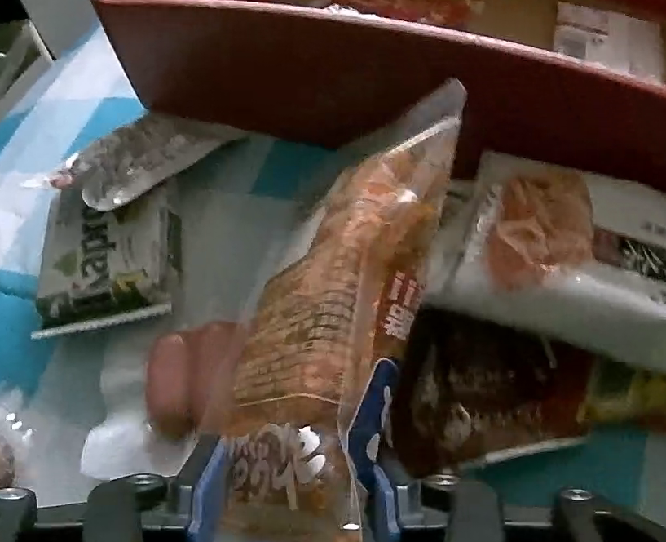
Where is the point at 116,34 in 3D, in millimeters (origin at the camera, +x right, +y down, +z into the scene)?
(-95, -107, 246)

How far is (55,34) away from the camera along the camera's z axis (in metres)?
0.474

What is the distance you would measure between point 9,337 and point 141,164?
9.3cm

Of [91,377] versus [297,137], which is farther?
[297,137]

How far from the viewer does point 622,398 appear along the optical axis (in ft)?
0.542

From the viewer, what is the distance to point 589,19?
27.3 centimetres

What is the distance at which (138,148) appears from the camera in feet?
0.782

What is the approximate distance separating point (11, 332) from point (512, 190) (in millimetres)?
205

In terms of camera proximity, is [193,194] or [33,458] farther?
[193,194]

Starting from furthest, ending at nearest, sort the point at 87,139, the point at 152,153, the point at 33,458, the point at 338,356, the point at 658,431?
the point at 87,139 > the point at 152,153 > the point at 33,458 > the point at 658,431 > the point at 338,356

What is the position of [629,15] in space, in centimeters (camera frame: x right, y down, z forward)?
(16.3, -14.2, 28.5)

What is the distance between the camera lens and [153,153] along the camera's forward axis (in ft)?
0.783

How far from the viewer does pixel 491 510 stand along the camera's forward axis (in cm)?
8.5

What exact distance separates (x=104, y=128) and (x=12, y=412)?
15.2 cm

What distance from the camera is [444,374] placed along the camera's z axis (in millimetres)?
184

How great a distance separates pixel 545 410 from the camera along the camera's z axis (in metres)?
0.171

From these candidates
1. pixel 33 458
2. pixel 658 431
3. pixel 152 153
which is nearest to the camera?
pixel 658 431

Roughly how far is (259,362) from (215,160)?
15.0cm

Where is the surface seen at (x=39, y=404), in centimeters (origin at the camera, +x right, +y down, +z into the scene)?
(-11.3, 5.0, 21.2)

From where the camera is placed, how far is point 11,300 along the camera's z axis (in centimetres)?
24.1

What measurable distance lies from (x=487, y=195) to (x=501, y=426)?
0.233 ft

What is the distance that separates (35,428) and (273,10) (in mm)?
178

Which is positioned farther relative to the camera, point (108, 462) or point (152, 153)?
point (152, 153)
